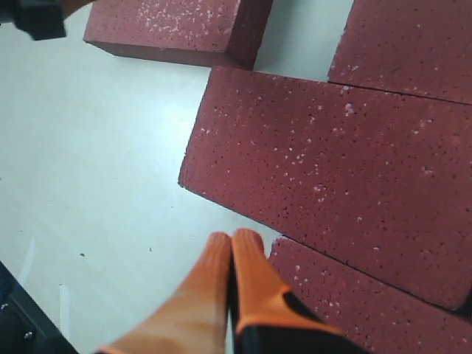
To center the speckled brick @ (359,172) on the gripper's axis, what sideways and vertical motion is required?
right: 86 millimetres / down: 21 millimetres
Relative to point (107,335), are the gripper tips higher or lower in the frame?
higher
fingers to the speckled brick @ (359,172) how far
roughly 154 millimetres
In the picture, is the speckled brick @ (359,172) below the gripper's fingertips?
no
